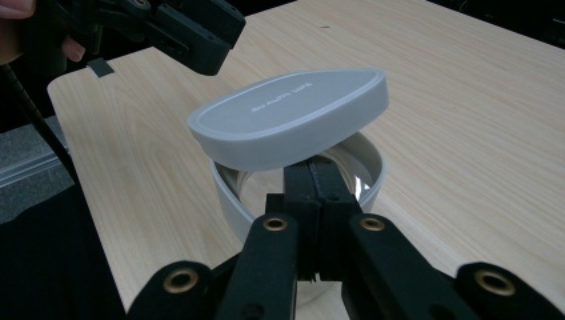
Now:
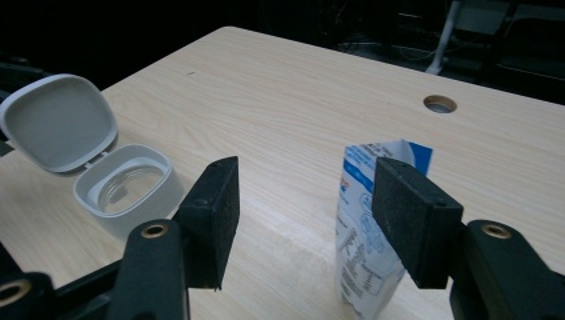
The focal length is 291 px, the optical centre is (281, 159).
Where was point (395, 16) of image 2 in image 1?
[541, 17]
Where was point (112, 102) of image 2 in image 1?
hidden
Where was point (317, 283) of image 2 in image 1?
out of view
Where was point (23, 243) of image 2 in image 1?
[105, 196]
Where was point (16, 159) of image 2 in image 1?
[113, 83]
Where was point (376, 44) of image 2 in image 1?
hidden
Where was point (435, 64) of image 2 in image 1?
out of view
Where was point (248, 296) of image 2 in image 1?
out of view
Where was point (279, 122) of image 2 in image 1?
[455, 118]
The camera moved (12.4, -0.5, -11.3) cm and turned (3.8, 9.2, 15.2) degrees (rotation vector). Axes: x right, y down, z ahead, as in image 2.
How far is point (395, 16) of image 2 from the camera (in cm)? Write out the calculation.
Match in image 1: (541, 17)
Lens distortion: small
Without the rotation = (541, 17) rotated by (-3.8, -9.2, -15.2) degrees = (425, 5)
Shift in x = 425 - 395 = 30 px
Pixels from centre = 425 - 281 = 144 px
Depth = (focal length · move right - pixels from centre · move ahead) / shift = (291 · 12.4 - 144 · (-11.3)) / 30 = (3608.4 - (-1627.2)) / 30 = 5235.6 / 30 = 174.5 cm
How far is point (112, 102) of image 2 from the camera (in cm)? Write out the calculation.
Match in image 1: hidden, so can't triangulate
Depth ≈ 52.5 cm
